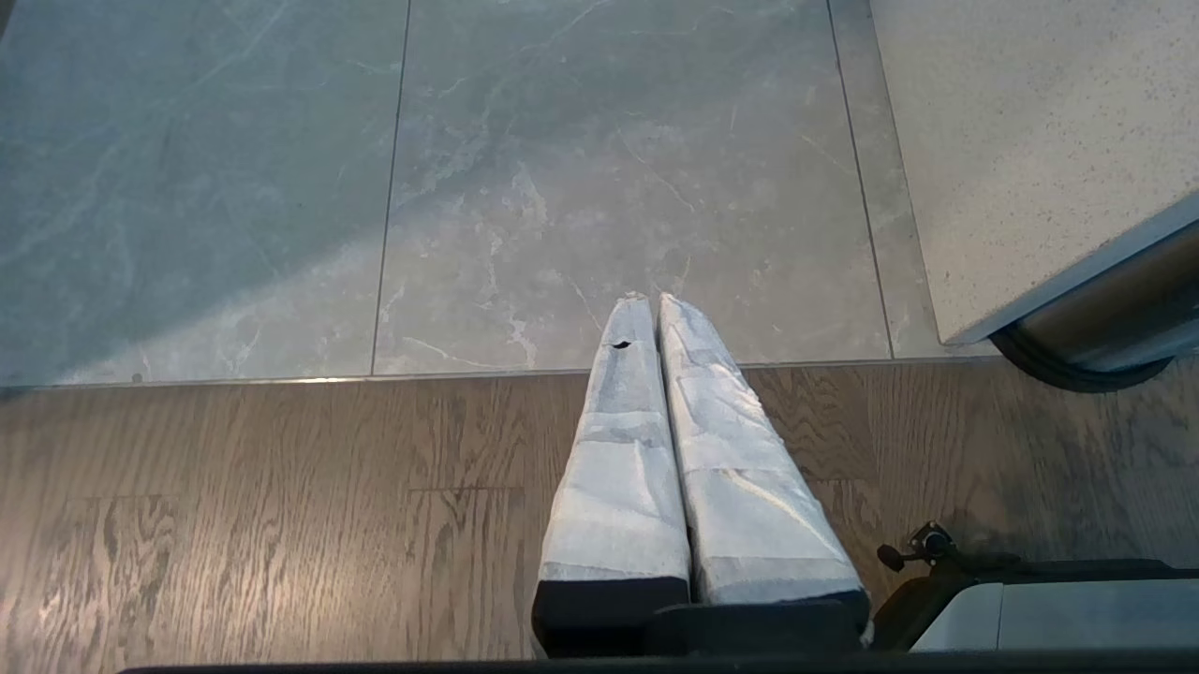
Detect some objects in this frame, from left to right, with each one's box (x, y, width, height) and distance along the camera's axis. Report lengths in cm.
- white speckled countertop: [873, 0, 326, 343], 52.3 cm
- black cylindrical trash can: [991, 221, 208, 171], 59.4 cm

